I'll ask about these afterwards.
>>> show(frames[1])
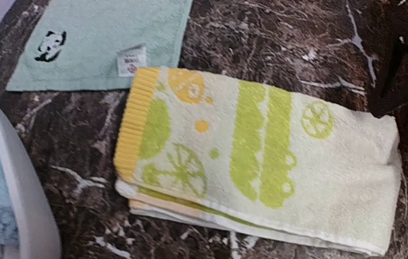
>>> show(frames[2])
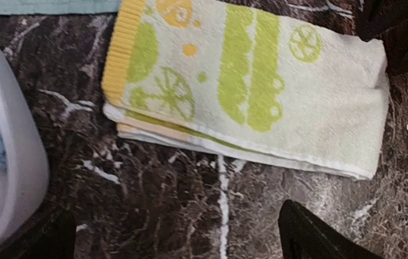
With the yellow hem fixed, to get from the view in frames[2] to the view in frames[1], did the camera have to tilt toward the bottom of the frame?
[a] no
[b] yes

[a]

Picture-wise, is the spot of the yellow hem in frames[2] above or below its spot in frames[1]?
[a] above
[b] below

[a]

